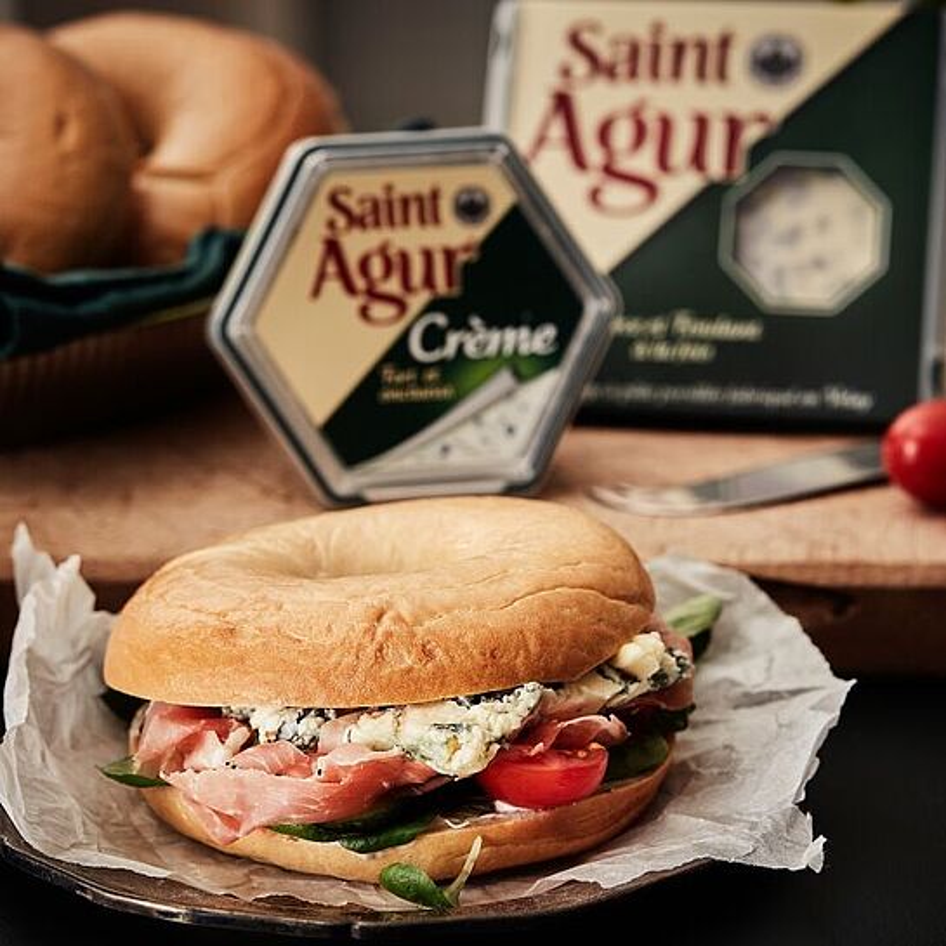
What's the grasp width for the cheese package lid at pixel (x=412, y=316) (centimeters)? 9.8
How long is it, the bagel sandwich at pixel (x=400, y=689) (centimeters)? 11.5
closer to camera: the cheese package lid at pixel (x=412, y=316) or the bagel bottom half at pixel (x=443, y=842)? bagel bottom half
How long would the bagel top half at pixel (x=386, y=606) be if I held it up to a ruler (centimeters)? 10.8
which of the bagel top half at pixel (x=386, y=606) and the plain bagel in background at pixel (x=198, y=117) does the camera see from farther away plain bagel in background
